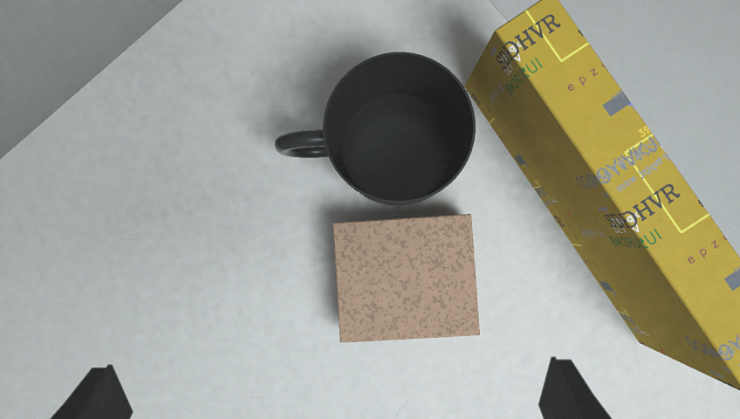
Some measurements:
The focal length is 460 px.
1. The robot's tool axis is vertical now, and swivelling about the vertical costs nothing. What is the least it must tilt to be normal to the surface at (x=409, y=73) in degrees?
89
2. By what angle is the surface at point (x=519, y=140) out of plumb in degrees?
0
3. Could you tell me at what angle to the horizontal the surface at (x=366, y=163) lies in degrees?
0
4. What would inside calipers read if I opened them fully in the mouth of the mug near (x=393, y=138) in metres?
0.083
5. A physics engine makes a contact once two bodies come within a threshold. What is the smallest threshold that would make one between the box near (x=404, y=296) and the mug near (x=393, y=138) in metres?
0.008
